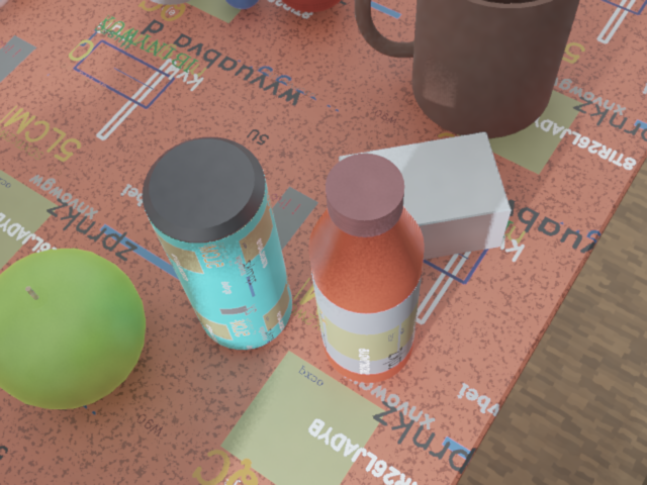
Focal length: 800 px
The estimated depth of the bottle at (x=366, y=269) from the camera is thirty-two centimetres.
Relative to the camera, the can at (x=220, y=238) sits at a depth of thirty-three centimetres.
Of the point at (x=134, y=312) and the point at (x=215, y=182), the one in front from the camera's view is the point at (x=215, y=182).
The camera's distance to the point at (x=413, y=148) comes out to forty-five centimetres.
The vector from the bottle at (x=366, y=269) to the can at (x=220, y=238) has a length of six centimetres.
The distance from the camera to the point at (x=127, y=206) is forty-nine centimetres.
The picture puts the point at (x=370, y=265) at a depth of thirty-two centimetres.
